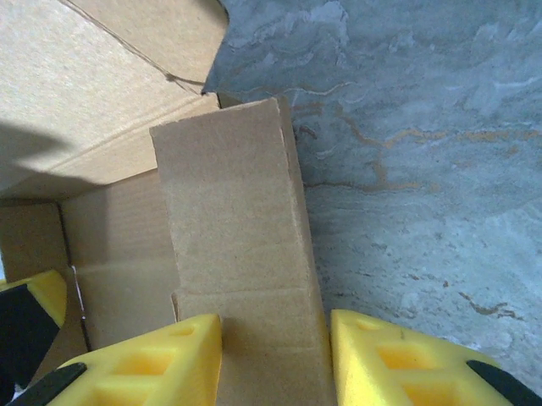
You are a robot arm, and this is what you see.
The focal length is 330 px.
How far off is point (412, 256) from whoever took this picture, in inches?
Its depth is about 4.3 inches.
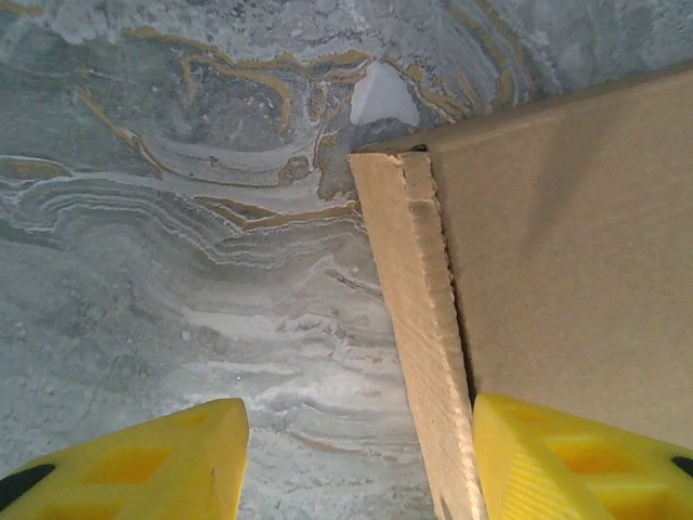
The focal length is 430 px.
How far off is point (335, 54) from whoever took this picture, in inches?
Its depth is about 4.7 inches.
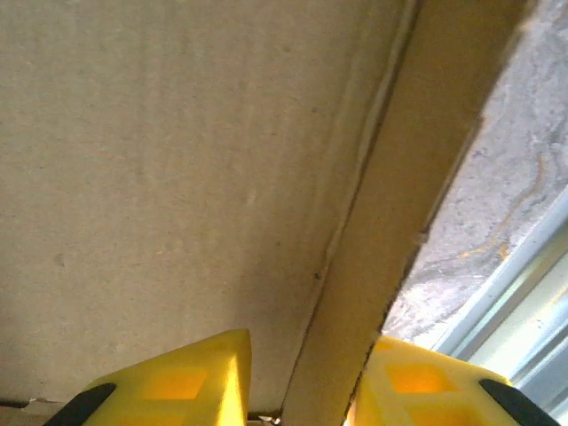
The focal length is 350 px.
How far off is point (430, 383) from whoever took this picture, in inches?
Its depth is about 2.7 inches.
